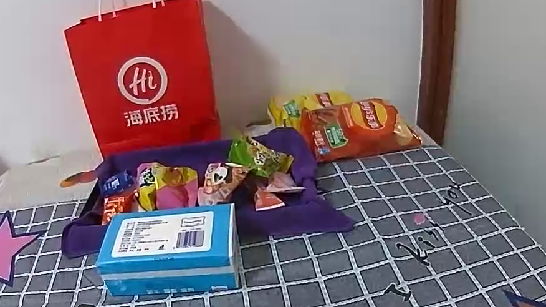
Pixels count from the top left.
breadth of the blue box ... 97 mm
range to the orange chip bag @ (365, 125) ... 615 mm
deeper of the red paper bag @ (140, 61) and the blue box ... the red paper bag
